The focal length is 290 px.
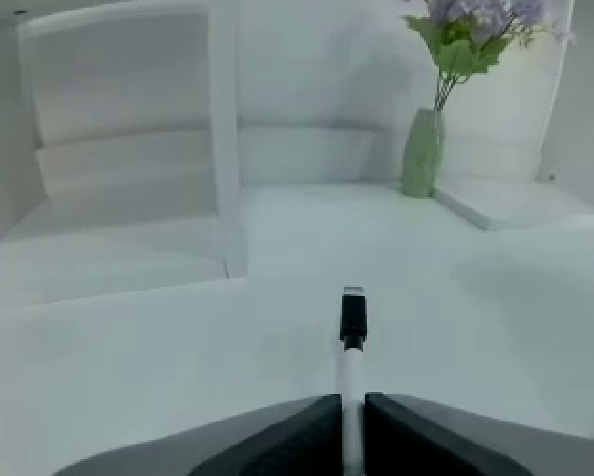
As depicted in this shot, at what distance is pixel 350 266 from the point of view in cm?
24.6

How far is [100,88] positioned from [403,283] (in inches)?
17.12

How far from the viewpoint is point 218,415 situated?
0.426 ft

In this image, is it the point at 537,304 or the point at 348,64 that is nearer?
the point at 537,304

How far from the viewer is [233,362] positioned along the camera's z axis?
6.27 inches

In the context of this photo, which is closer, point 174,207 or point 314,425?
point 314,425

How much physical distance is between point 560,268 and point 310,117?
1.291 feet

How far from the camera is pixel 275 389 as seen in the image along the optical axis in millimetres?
144

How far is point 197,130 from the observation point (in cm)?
38.9

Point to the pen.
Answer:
[352,343]

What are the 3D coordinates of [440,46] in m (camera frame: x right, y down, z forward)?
(0.160, -0.232, 0.282)

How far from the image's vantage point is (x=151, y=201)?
0.347 metres

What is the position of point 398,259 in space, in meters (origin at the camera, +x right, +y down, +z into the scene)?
(0.094, 0.019, 0.258)

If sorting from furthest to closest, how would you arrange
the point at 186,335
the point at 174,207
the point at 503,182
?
the point at 503,182 → the point at 174,207 → the point at 186,335

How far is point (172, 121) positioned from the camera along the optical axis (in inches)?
14.82

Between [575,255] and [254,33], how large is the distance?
52.1cm

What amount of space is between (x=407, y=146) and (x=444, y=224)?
0.134 meters

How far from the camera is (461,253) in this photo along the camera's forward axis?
0.269m
